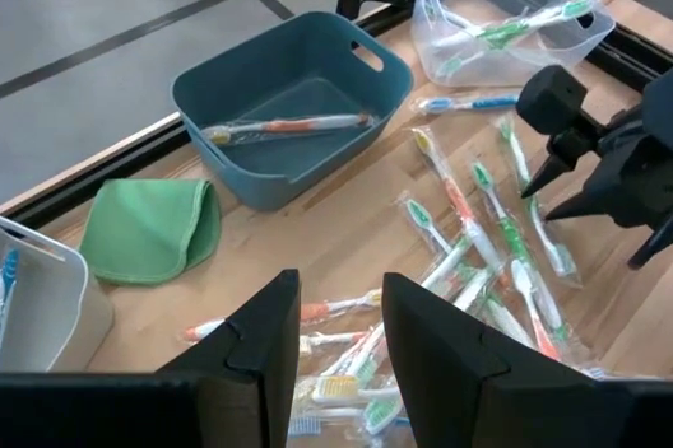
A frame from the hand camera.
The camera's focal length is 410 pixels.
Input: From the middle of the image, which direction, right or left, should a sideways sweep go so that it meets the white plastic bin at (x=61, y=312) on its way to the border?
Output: left
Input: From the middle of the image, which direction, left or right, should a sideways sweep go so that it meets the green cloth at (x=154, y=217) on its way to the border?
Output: left
